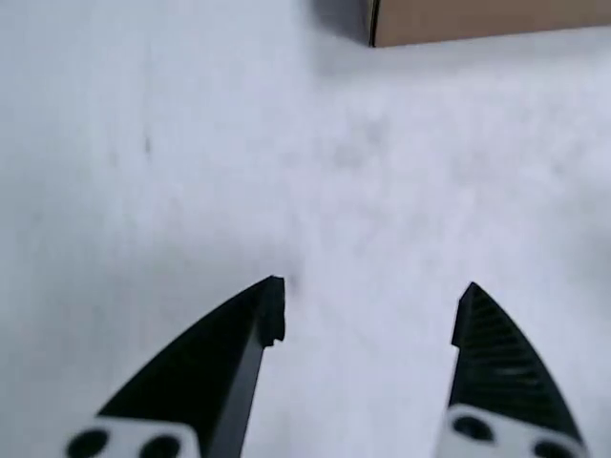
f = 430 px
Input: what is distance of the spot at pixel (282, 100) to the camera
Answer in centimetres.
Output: I'd say 23.2 centimetres.
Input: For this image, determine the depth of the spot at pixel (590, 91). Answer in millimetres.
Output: It's 221 millimetres away.
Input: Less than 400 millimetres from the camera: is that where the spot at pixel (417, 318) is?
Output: Yep.
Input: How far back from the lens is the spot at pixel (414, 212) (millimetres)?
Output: The spot at pixel (414, 212) sits about 210 millimetres away.
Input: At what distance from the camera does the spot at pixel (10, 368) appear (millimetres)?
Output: The spot at pixel (10, 368) sits about 203 millimetres away.
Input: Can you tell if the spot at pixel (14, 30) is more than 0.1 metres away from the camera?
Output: Yep.
